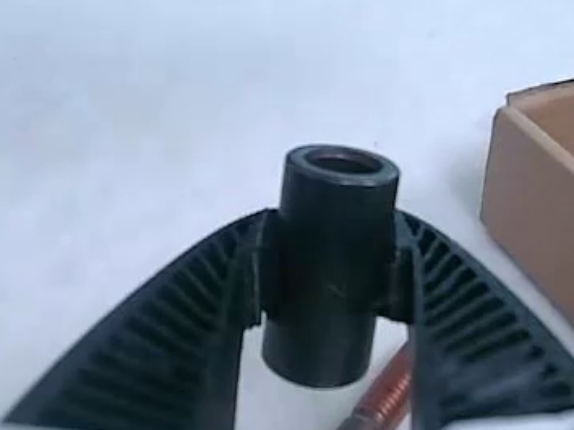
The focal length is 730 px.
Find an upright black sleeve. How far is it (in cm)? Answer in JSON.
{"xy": [334, 190], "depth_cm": 11.3}
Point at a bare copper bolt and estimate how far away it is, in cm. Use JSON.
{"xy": [367, 425], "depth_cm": 14.6}
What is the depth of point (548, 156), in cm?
17.5
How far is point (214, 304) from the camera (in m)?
0.101
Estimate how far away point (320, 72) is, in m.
0.311
